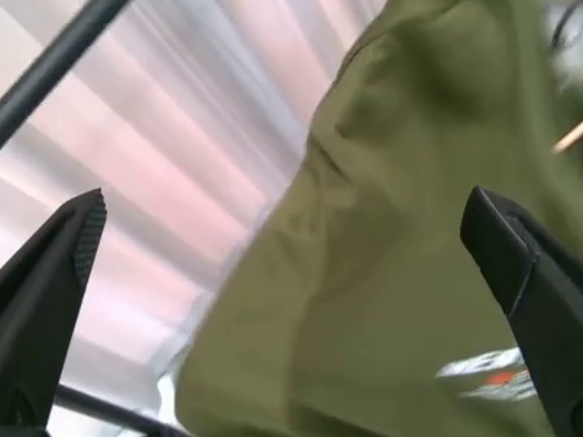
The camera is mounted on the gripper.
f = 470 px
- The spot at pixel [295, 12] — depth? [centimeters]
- about 140.5cm
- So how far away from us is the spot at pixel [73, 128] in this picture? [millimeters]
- about 1095mm
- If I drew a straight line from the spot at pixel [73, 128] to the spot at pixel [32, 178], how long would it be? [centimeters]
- about 15.5cm
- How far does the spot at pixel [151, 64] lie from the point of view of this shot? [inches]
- about 46.2in
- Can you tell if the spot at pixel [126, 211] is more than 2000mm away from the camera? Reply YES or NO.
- NO
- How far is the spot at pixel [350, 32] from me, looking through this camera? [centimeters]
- about 158.0cm
